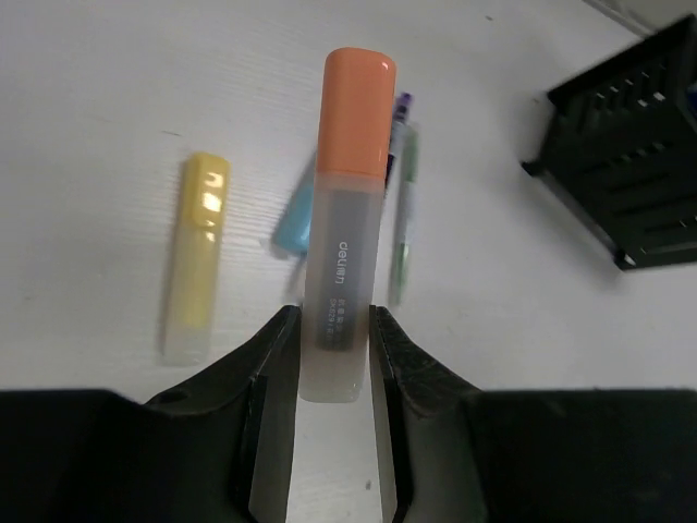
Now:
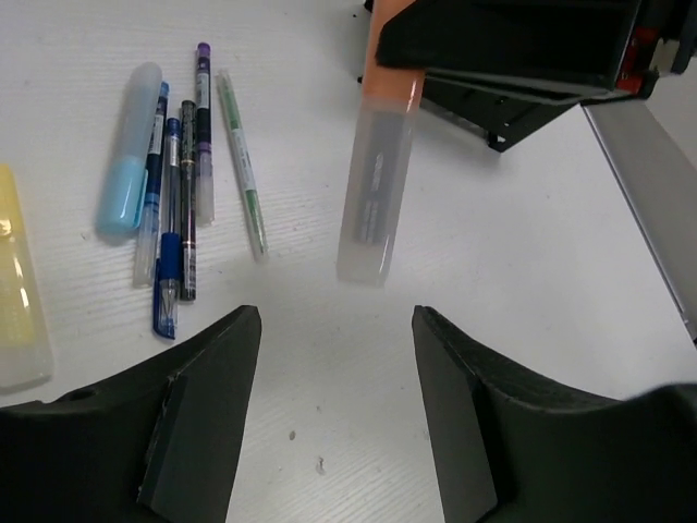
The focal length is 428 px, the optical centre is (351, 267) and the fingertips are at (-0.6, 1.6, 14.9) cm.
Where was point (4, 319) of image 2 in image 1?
[188, 300]
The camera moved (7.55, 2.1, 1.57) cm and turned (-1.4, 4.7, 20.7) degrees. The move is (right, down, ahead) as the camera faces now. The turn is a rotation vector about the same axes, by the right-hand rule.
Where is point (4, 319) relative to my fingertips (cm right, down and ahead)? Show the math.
In image 1: (188, 300)
Lens distortion: small
Corrected for the turn = (188, 300) rotated by (1.4, -4.7, -20.7) degrees = (169, 354)
Shift in x = 169 - 4 = 165 px
Pixels from centre = 169 - 351 = -182 px
Depth = (focal length * move right - pixels from centre * move ahead) / shift = (428 * 7.55 - (-182) * 1.57) / 165 = (3231.4 - (-285.74)) / 165 = 3517.14 / 165 = 21.3 cm
Right of the camera ~ -17.5 cm
Down from the camera ~ 2.6 cm
Offset = (right, down, depth) - fingertips = (-17.5, 2.6, 21.3) - (-0.6, 1.6, 14.9) = (-16.9, 1.0, 6.4) cm
Is that point where the fingertips would close? no
